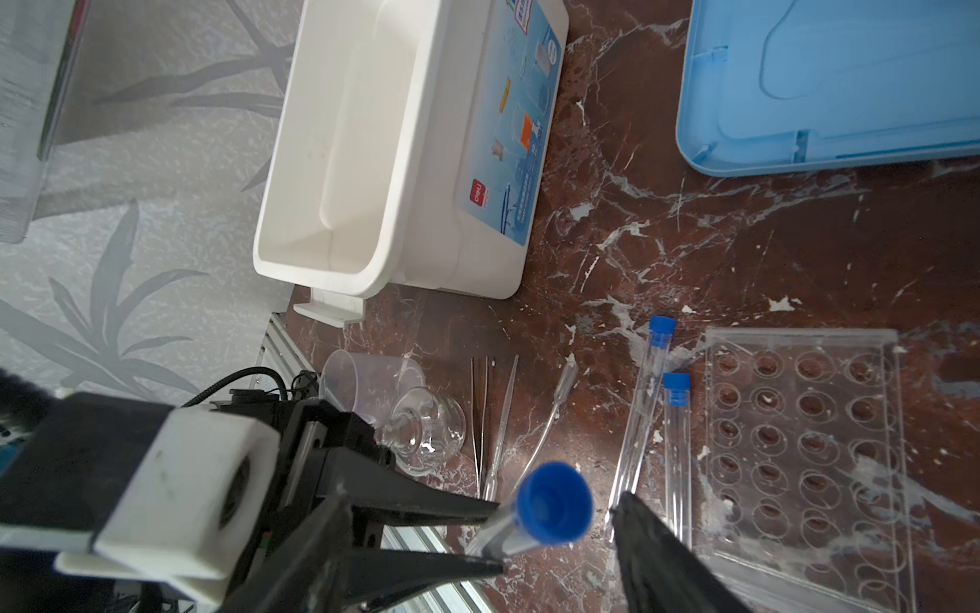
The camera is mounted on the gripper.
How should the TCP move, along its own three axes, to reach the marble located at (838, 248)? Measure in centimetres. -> 21 right, then 3 up, then 13 forward
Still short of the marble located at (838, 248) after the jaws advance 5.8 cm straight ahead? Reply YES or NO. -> YES
